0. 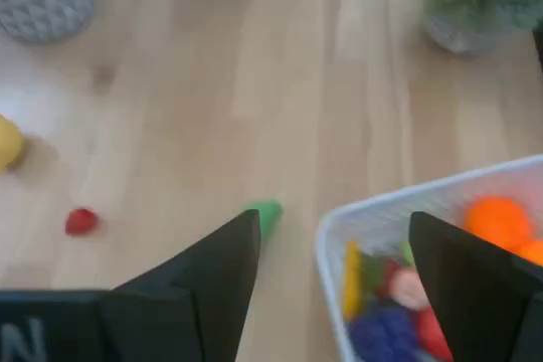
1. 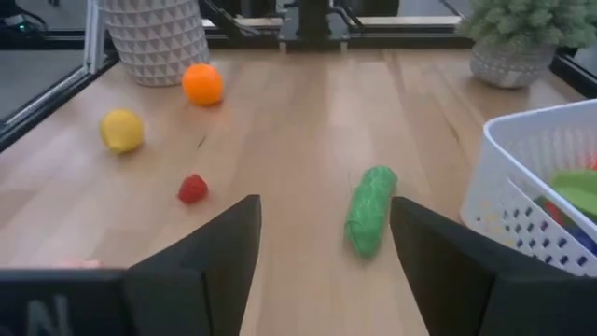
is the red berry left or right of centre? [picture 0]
left
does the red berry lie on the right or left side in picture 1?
left
